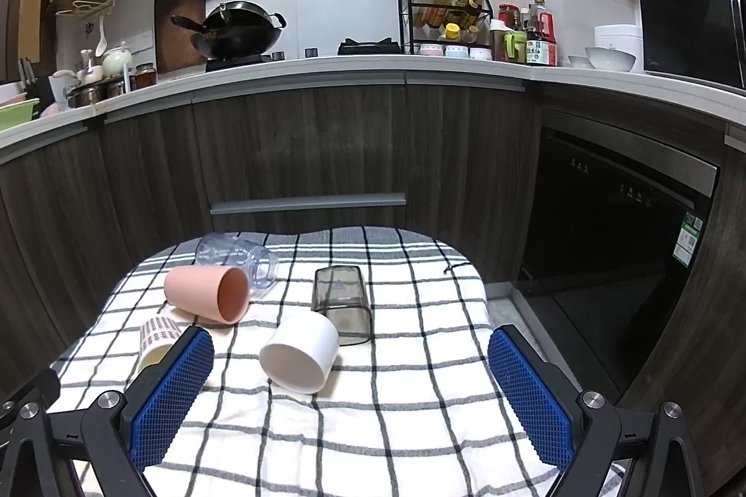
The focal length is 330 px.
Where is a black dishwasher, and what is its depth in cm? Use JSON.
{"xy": [622, 205], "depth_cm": 51.2}
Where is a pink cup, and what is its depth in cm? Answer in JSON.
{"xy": [215, 292], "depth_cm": 36.2}
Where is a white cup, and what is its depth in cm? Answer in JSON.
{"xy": [298, 356], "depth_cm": 27.7}
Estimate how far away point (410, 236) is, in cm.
59.2
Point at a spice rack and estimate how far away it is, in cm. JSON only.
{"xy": [415, 5], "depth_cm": 99.0}
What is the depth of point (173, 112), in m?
0.81
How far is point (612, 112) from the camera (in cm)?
49.6
